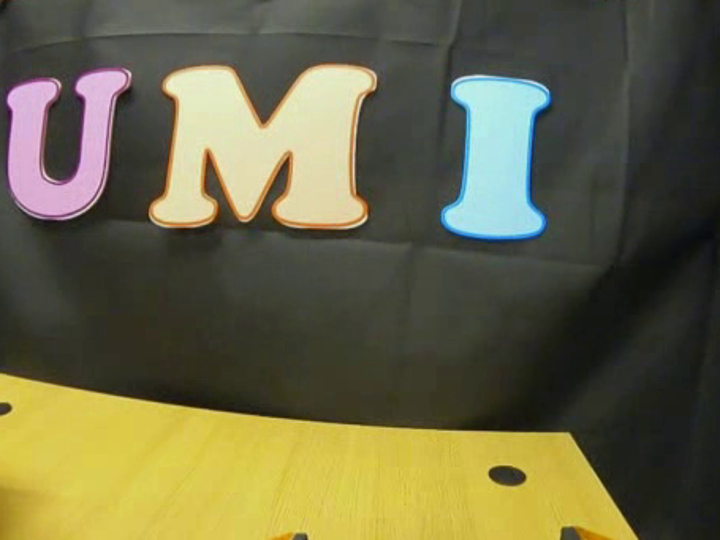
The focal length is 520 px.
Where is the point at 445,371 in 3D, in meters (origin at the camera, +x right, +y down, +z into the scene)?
(0.133, 0.175, 0.786)

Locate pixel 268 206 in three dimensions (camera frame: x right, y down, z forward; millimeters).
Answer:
(-138, -112, 776)

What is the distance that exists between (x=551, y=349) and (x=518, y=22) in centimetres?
60.6

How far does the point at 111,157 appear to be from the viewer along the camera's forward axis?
30.88 inches

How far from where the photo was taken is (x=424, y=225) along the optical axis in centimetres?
76.1

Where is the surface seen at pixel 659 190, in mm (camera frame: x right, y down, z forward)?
(463, -161, 723)

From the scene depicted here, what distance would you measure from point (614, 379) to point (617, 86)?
557mm

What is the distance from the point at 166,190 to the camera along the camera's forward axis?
783 mm

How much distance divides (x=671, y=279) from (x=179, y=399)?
86.1 centimetres

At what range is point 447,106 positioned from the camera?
29.40 inches

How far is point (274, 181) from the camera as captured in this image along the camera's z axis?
774 millimetres

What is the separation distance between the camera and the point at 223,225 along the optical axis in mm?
782

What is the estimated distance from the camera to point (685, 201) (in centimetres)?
72.2

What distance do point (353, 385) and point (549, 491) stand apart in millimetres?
352

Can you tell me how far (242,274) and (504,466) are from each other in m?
0.51

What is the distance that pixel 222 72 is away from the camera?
0.77m

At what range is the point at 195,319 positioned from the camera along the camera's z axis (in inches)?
31.61

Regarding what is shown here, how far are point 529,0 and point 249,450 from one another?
2.976 ft
